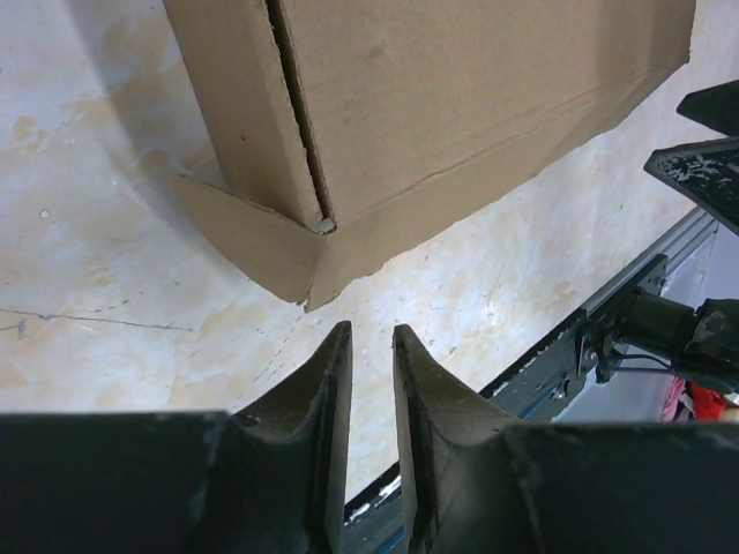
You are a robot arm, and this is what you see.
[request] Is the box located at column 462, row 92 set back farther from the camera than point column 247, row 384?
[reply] nope
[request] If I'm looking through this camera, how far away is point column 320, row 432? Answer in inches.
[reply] 2.7 in
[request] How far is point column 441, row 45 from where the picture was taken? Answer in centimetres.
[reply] 13.9 cm
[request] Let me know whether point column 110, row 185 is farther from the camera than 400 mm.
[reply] nope
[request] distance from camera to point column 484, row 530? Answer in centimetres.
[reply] 4.1 cm
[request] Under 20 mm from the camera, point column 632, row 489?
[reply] nope
